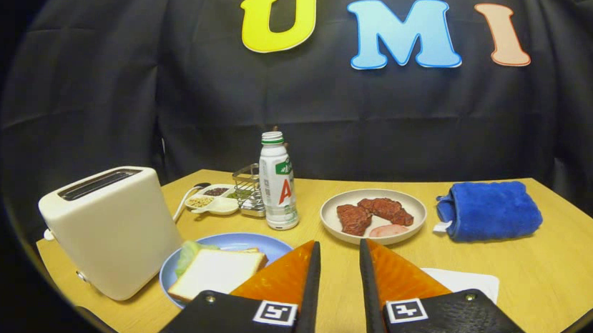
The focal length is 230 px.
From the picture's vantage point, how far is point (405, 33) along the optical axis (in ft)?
1.79

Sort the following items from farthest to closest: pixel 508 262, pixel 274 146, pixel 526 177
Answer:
pixel 526 177, pixel 274 146, pixel 508 262

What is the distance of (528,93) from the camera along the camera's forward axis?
1.437ft

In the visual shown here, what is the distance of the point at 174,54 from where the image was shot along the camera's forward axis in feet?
2.65

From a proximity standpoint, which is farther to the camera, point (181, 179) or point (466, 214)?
point (181, 179)

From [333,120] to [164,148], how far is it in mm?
806

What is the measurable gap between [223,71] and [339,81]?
1.393ft

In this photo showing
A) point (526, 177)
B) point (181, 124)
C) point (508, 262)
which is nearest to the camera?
point (508, 262)

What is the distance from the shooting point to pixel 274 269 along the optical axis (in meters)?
0.11

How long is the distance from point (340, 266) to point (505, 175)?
681 mm

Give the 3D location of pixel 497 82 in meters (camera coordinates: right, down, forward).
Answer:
(0.607, -0.294, 0.476)

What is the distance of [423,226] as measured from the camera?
14.52 inches

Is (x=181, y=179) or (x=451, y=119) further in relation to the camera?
(x=181, y=179)

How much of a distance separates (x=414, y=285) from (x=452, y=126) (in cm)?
67.9

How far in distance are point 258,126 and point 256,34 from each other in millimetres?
377

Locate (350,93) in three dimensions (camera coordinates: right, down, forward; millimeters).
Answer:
(156, -253, 659)

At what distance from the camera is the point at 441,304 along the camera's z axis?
0.06m

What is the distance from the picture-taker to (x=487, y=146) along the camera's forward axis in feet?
1.81

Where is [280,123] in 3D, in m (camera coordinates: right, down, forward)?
(-0.056, -0.156, 0.748)

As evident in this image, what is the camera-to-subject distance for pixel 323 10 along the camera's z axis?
0.61 m

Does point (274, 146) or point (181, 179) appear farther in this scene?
point (181, 179)

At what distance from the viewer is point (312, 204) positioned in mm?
548

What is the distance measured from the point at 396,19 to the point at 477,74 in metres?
0.33
